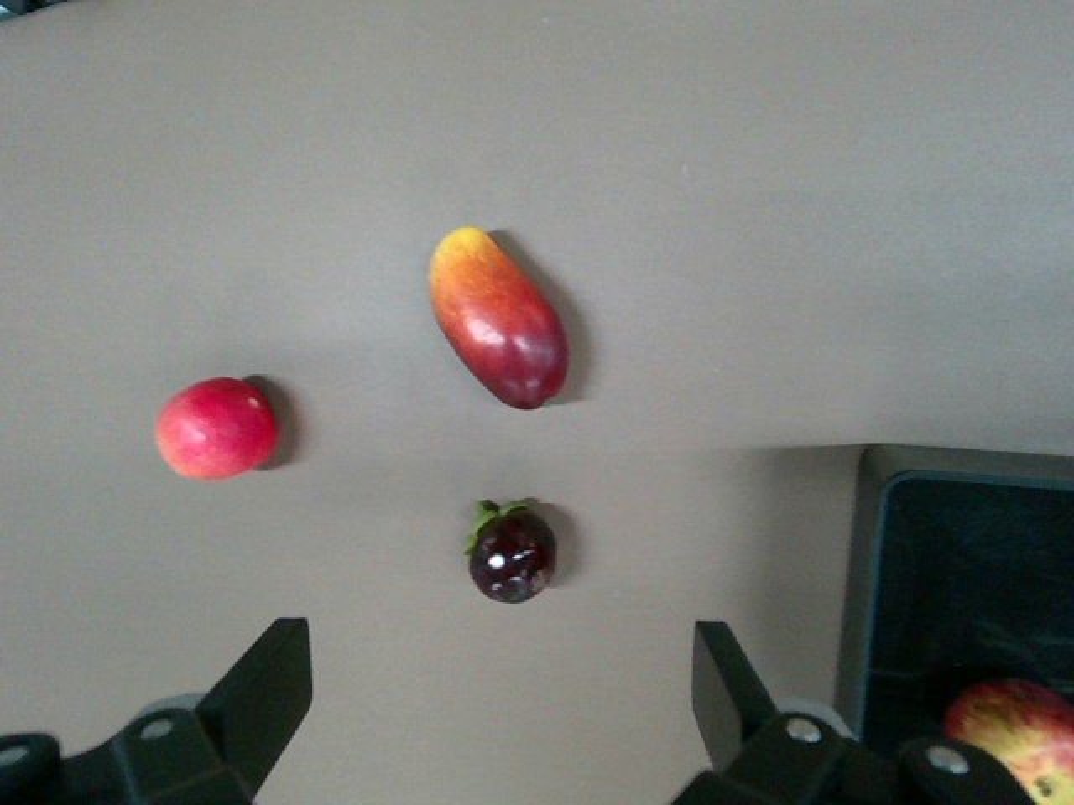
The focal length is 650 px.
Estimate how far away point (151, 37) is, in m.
0.485
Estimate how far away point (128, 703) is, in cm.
61.6
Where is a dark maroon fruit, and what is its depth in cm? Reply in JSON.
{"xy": [512, 554], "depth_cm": 41.1}
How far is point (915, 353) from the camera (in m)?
0.373
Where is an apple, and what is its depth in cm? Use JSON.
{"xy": [1014, 732], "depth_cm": 33.5}
